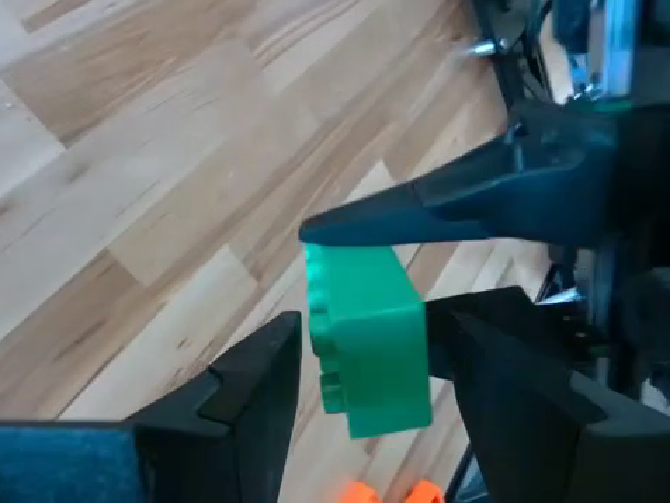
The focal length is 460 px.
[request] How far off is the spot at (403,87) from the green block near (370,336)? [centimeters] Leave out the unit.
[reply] 32.5
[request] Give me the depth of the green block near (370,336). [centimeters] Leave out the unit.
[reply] 9.5
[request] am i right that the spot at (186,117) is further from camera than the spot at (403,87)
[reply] nope
